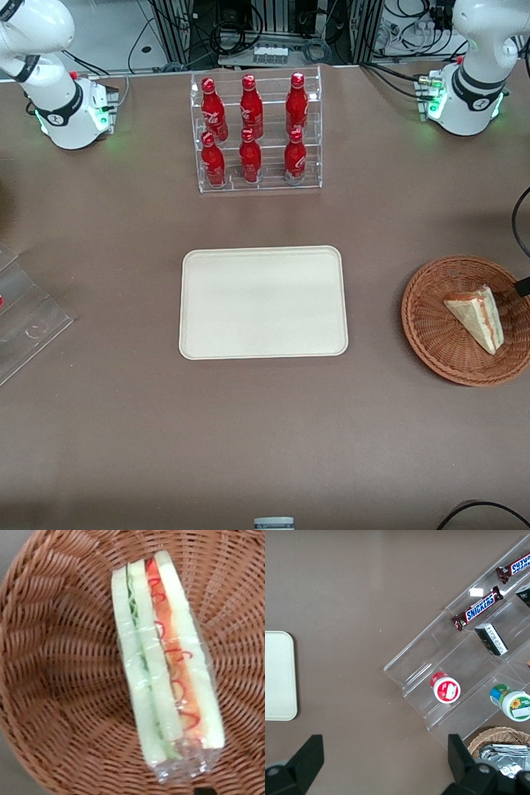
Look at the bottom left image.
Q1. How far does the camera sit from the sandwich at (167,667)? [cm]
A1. About 27.0 centimetres.

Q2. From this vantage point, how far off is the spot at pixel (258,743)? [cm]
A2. That's 38.2 centimetres.

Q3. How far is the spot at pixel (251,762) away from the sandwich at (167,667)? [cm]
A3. approx 16.1 centimetres

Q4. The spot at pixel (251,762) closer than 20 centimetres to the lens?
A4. no

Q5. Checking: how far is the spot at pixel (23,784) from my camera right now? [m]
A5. Maybe 0.404 metres.

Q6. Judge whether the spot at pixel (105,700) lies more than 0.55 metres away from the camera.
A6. no

